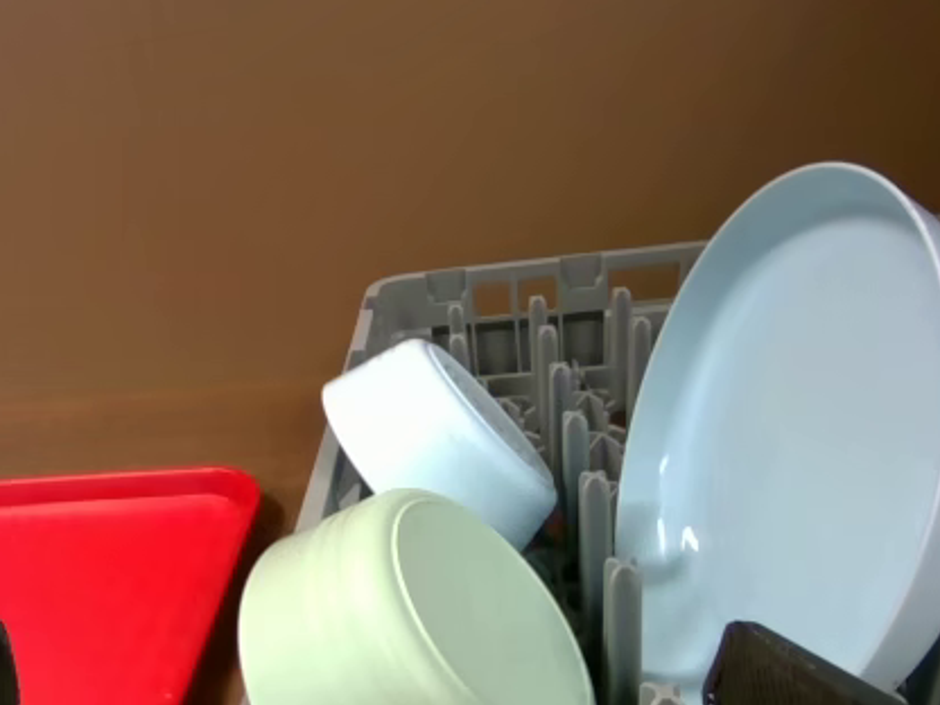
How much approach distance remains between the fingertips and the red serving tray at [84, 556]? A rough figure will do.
0.29 meters
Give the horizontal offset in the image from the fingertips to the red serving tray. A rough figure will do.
0.17 meters left
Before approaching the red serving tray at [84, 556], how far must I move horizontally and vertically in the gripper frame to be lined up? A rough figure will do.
0.17 meters left and 0.21 meters down
